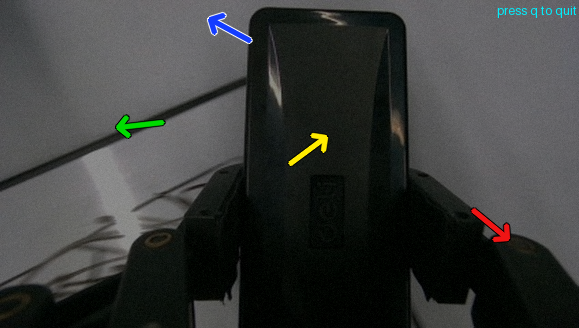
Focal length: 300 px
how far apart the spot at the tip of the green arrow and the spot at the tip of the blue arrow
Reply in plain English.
The spot at the tip of the green arrow and the spot at the tip of the blue arrow are 5.7 cm apart.
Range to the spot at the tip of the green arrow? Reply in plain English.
The spot at the tip of the green arrow sits 11.3 cm from the camera.
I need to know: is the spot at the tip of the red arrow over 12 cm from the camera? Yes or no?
No.
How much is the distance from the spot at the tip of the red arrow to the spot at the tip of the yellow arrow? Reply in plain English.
In the real scene, the spot at the tip of the red arrow and the spot at the tip of the yellow arrow are separated by 4.6 cm, point to point.
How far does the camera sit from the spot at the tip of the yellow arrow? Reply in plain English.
Measured from the camera, the spot at the tip of the yellow arrow is 7.9 cm away.
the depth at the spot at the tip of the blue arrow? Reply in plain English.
The photo places the spot at the tip of the blue arrow at a depth of 12.1 cm.
